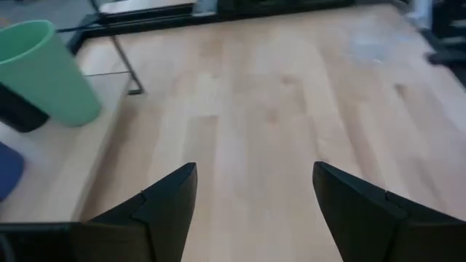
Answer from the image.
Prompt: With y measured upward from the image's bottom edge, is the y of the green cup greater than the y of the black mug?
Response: yes

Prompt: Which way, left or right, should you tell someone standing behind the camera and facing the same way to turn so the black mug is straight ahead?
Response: left

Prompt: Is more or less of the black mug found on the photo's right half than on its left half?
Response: less

